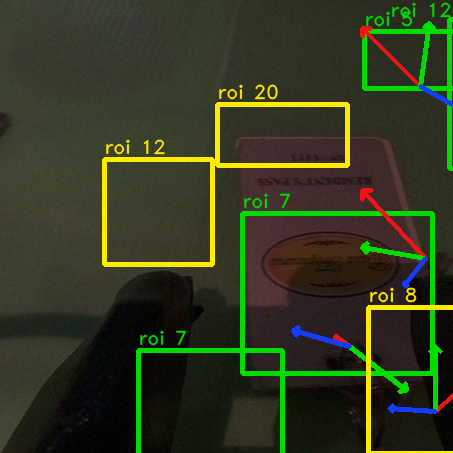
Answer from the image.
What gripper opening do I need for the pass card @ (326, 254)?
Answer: Approx. 0.048 meters.
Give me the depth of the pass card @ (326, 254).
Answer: Approx. 0.123 meters.
